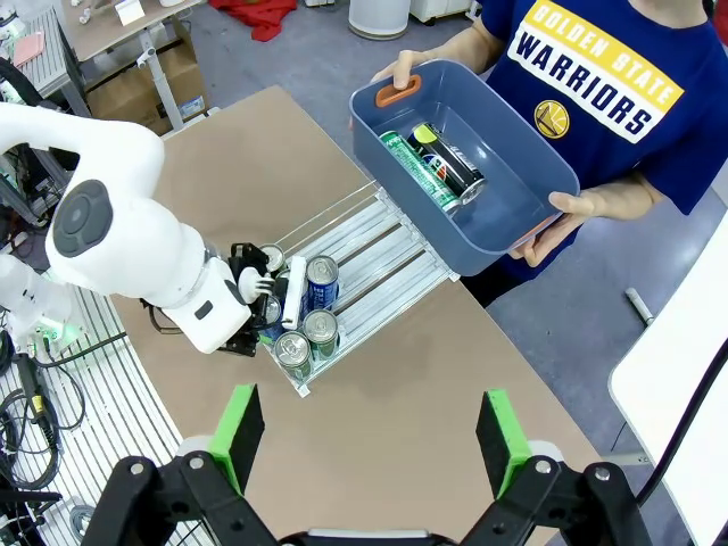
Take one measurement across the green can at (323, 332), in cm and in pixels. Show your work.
Physical size ≈ 4.3 cm
Edges: (309, 339), (336, 327)
Apparent size = √((336 − 309)² + (339 − 327)²) = 30 px
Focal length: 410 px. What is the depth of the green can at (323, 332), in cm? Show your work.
Depth = focal length × physical size ÷ apparent size = 410 × 4.3 ÷ 30 = 58.8 cm
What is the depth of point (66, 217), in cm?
25.9
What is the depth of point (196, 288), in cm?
37.4
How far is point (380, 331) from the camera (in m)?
0.740
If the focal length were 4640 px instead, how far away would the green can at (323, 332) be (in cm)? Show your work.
Depth = focal length × physical size ÷ apparent size = 4640 × 4.3 ÷ 30 = 665.1 cm
